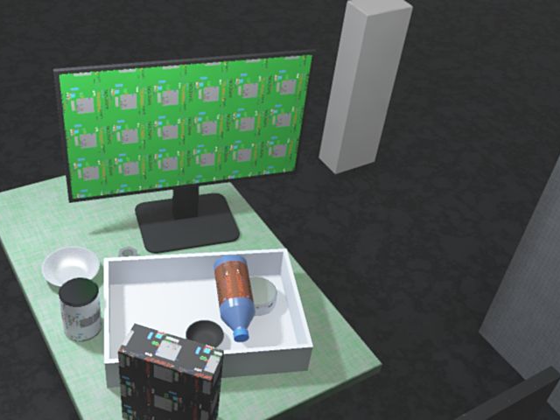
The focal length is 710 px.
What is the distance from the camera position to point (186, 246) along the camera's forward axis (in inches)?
62.21

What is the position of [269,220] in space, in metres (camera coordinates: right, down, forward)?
(-0.046, 0.042, 2.978)

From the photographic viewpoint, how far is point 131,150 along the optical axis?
145.8 centimetres

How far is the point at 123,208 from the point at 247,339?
0.501 m

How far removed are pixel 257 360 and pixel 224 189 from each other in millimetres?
554

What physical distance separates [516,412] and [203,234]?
2.686 ft

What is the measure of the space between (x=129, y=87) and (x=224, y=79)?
0.618 feet

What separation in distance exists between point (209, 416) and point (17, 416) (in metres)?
1.243

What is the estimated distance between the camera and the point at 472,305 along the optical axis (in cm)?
273.9

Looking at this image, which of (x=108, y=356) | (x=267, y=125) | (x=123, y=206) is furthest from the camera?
(x=123, y=206)

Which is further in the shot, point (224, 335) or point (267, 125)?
point (267, 125)

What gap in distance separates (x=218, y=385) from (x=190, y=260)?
35.2 cm

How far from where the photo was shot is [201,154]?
1524mm

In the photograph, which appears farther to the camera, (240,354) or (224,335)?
(224,335)

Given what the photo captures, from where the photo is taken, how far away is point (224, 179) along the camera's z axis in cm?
159.4

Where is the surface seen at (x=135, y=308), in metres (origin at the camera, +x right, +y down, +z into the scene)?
(-0.295, 0.200, 1.439)

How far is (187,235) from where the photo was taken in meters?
1.605

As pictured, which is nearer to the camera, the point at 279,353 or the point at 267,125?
the point at 279,353

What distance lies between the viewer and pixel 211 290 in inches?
59.04

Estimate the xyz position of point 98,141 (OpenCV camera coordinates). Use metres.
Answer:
(-0.364, -0.138, 1.415)

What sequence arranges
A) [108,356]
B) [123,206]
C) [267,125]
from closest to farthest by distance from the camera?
[108,356] → [267,125] → [123,206]

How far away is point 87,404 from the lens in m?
1.266

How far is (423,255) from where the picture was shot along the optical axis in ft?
9.586
